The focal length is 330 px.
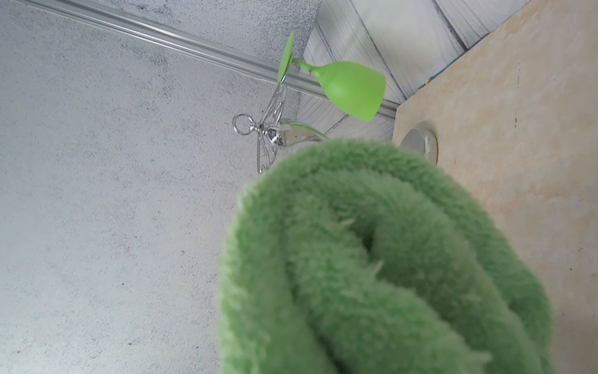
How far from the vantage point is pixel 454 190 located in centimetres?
6.9

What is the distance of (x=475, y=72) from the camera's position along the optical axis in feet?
1.575

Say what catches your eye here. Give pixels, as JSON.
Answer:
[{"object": "bunched green rag", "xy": [379, 307]}]

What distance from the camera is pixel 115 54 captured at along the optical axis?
0.752 m

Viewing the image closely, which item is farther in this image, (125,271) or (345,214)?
(125,271)

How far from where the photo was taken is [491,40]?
0.457 m

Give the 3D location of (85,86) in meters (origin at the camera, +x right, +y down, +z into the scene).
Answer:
(-0.397, -0.175, 0.738)

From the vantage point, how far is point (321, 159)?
0.071 metres

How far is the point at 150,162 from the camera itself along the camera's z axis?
2.426ft

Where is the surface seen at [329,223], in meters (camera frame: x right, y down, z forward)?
(0.006, 0.007, 0.065)

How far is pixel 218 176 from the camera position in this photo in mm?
754

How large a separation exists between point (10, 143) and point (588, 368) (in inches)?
36.02

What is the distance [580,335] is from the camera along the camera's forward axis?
0.797 ft

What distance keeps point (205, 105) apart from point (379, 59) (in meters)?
0.378

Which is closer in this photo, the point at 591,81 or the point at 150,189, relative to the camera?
the point at 591,81

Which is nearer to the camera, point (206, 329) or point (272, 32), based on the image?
point (272, 32)

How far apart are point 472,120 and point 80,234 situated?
0.730 metres

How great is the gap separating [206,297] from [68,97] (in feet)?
1.446
